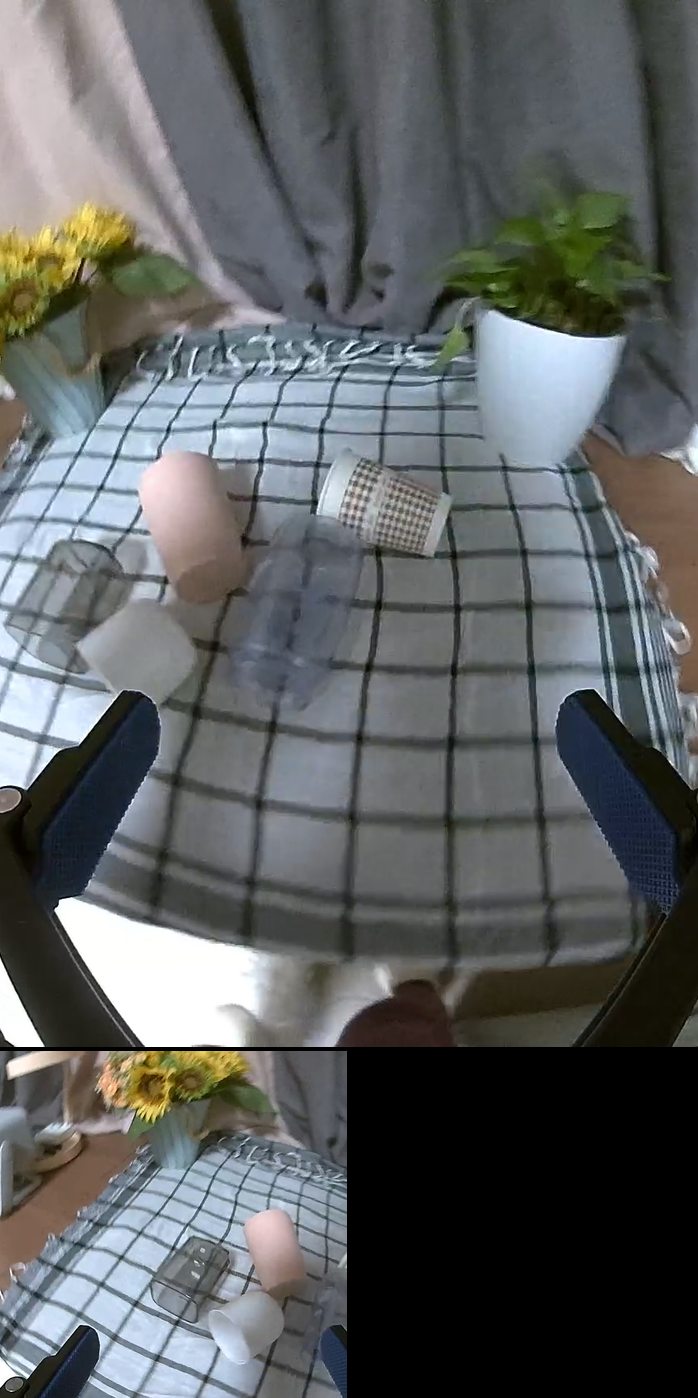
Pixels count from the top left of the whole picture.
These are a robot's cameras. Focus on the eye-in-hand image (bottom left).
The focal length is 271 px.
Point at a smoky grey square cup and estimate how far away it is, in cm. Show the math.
Position in the image: (191, 1278)
Endpoints: (164, 1260), (215, 1292)
Size in the image = sqrt((215 - 164)**2 + (1292 - 1260)**2) = 60 px
True size ~ 8.4 cm
Distance = focal length * true size / size in the image = 271 * 8.4 / 60 = 37.9 cm
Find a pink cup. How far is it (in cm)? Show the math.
Position in the image: (275, 1251)
Endpoints: (262, 1211), (289, 1295)
Size in the image = sqrt((289 - 262)**2 + (1295 - 1211)**2) = 88 px
True size ~ 11.9 cm
Distance = focal length * true size / size in the image = 271 * 11.9 / 88 = 36.6 cm
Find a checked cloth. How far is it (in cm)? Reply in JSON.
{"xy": [134, 1374], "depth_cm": 27.2}
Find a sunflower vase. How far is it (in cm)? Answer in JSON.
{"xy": [176, 1141], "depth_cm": 50.2}
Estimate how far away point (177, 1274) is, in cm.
36.6
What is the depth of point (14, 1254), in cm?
37.0
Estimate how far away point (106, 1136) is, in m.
0.671
